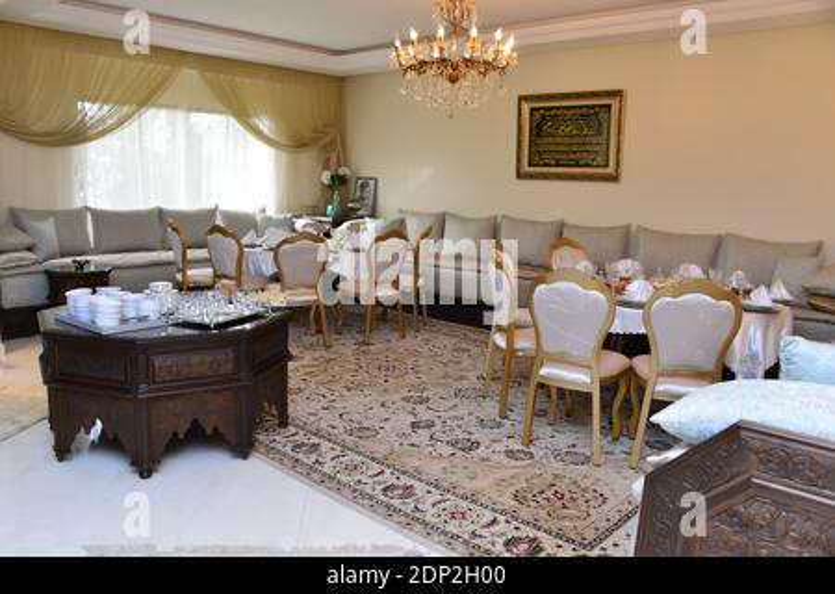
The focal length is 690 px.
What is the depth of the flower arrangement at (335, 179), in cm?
871.1
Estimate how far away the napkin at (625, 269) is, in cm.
463.7
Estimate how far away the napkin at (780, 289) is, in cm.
412.9
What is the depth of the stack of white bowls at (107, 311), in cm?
324.2
